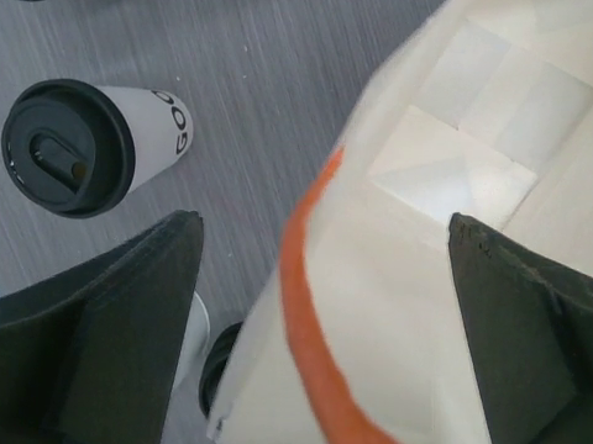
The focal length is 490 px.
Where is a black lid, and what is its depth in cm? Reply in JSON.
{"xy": [67, 138], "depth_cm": 28.5}
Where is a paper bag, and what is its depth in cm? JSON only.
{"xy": [552, 107], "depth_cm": 33.9}
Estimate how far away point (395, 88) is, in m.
0.357
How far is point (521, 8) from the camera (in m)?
0.329
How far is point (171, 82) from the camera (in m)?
0.396
